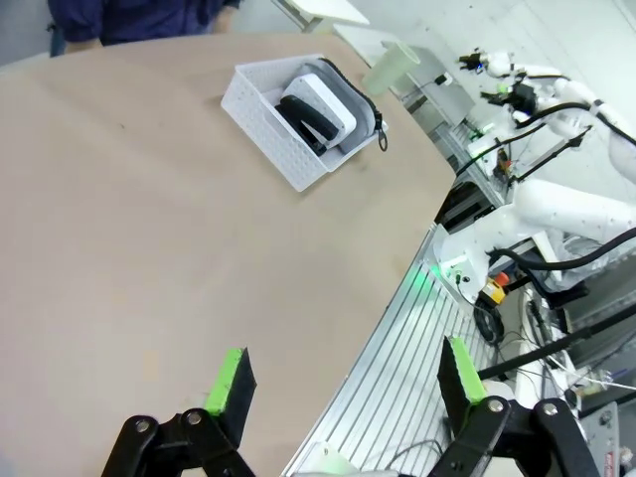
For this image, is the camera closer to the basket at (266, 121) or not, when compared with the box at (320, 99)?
Yes.
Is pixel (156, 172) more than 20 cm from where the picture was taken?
Yes.
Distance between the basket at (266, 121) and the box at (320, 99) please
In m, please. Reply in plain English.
As the crow flies, the basket at (266, 121) to the box at (320, 99) is 0.140 m.
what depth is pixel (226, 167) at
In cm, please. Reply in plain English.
Looking through the camera, pixel (226, 167) is about 47.5 cm away.
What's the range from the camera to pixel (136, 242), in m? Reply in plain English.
The camera is separated from pixel (136, 242) by 0.344 m.
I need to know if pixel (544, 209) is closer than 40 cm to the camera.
No.
